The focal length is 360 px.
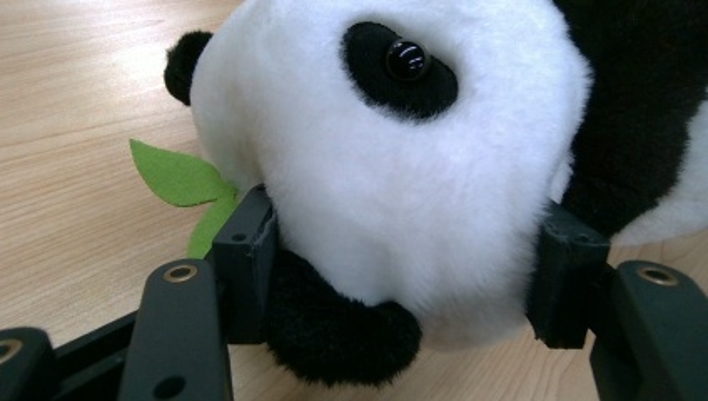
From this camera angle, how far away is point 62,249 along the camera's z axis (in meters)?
0.131

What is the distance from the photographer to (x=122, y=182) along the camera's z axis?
5.93 inches

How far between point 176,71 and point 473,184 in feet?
0.317

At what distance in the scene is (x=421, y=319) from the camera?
2.96 inches

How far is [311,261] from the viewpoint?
0.258 ft

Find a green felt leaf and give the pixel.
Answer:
(171, 171)

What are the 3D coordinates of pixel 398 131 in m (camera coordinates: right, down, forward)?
(0.008, -0.012, 0.064)

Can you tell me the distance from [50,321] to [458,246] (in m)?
0.132

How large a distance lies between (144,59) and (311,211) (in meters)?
0.179

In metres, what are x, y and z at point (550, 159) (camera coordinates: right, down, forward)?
(0.037, -0.008, 0.068)

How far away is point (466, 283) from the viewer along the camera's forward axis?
69 millimetres

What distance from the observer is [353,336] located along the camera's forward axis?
73mm

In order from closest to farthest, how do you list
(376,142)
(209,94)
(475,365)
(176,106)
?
1. (376,142)
2. (209,94)
3. (475,365)
4. (176,106)

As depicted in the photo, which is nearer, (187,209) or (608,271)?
(608,271)

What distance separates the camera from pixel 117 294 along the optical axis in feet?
0.414

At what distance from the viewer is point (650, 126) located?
0.074 metres

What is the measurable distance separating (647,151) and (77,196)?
0.184 m

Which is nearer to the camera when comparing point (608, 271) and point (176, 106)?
point (608, 271)
